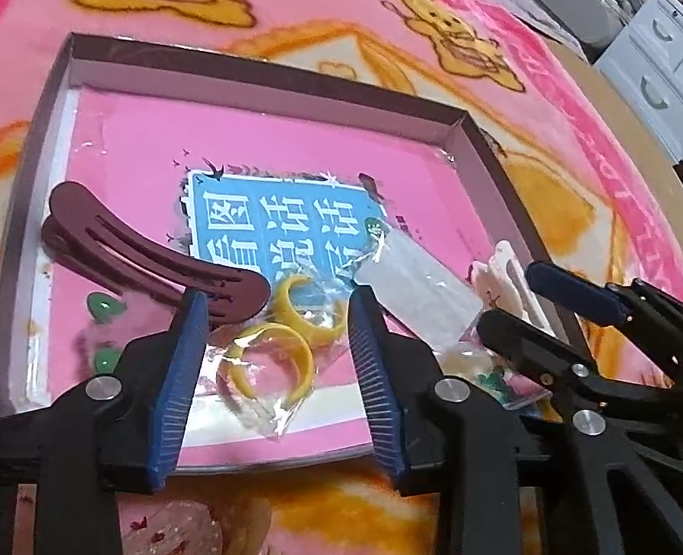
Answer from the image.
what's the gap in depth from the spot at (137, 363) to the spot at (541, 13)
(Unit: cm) ~80.7 centimetres
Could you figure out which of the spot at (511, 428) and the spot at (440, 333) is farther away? The spot at (440, 333)
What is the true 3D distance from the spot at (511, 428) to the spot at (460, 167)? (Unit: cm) ~31.3 centimetres
